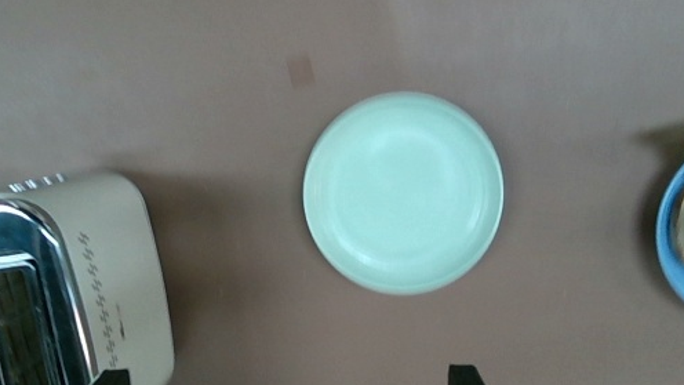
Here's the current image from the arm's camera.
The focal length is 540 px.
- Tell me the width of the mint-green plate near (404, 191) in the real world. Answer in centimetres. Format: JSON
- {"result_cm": 20.1}
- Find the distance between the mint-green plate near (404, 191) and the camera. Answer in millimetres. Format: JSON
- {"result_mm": 550}
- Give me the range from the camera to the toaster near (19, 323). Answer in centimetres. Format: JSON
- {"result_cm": 41.7}
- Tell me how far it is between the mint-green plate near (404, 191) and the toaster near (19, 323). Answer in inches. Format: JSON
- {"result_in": 14.2}
